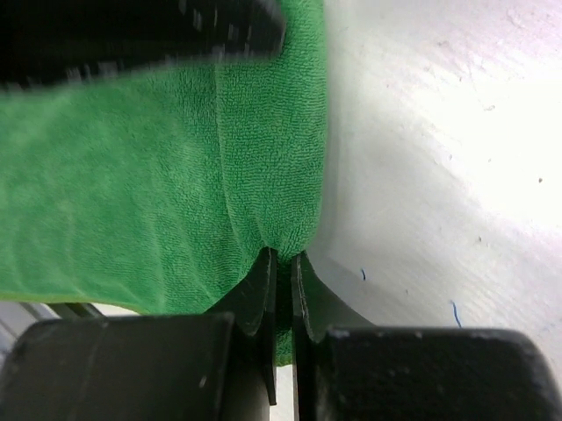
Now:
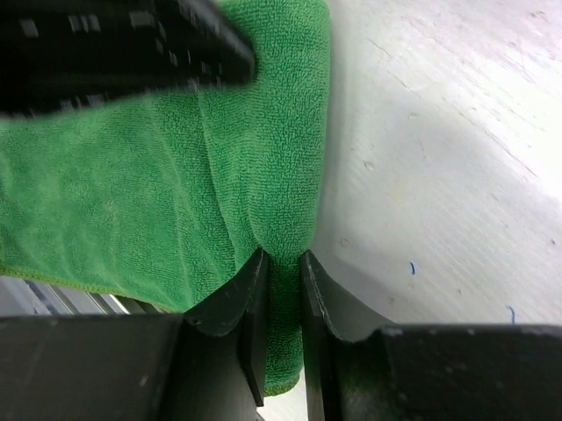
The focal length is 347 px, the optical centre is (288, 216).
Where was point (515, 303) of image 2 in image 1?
[455, 297]
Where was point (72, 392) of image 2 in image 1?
on the gripper
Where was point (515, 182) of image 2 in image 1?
[442, 188]
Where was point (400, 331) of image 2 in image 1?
on the gripper
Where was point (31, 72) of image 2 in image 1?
moved
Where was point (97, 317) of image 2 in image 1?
on the gripper
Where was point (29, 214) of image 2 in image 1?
out of view
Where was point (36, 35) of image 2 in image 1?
out of view
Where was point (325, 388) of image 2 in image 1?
on the gripper
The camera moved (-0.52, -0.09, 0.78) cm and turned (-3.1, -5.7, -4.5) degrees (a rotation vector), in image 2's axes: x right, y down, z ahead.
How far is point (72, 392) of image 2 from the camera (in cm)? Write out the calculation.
In image 1: it moves with the camera, so can't triangulate
Estimated depth ≈ 3.0 cm
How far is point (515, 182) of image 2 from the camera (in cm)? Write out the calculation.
In image 1: (442, 188)
Lens distortion: small
With the camera's turn undone = (442, 188) rotated by (3.1, 5.7, 4.5) degrees = (489, 181)
Parallax in x = 489 − 515 = -26 px
Pixels from centre = 489 − 288 = 201 px
Depth = (focal length × move right − pixels from centre × move ahead) ÷ parallax = (347 × (-0.52) − 201 × 0.78) ÷ (-26) = (-180.44 − 156.78) ÷ (-26) = -337.22 ÷ (-26) = 13.0 cm
